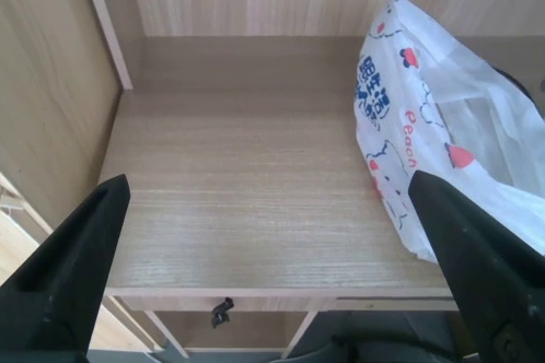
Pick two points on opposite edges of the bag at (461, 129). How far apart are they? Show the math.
True span ≈ 22.2 cm
Opposite edges: (372, 174), (526, 97)
Apparent span = √((526 − 372)² + (174 − 97)²) = 172 px
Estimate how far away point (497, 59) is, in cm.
61.2
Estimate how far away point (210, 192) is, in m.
0.462
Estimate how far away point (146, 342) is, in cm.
88.5
